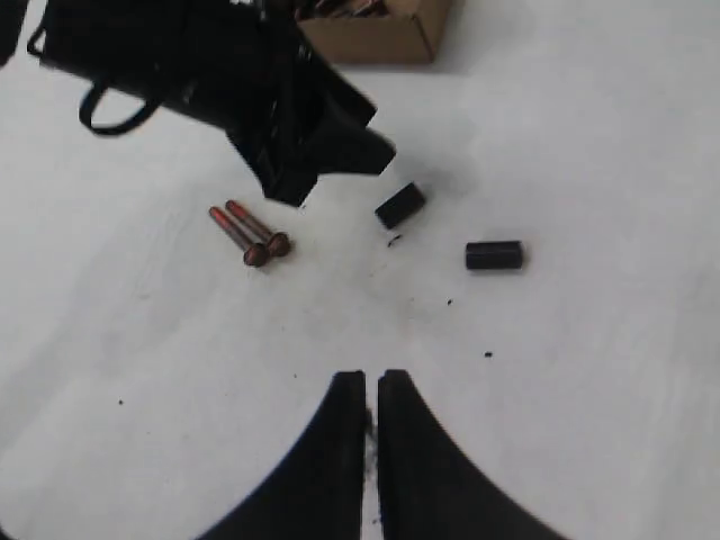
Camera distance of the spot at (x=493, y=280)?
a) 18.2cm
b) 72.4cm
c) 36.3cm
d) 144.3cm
c
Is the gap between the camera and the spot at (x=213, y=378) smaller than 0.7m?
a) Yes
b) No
a
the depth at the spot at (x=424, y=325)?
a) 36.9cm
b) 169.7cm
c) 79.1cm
a
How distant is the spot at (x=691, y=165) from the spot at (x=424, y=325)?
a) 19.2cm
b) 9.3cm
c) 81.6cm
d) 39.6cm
a
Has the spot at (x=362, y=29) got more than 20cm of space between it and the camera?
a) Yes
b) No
a
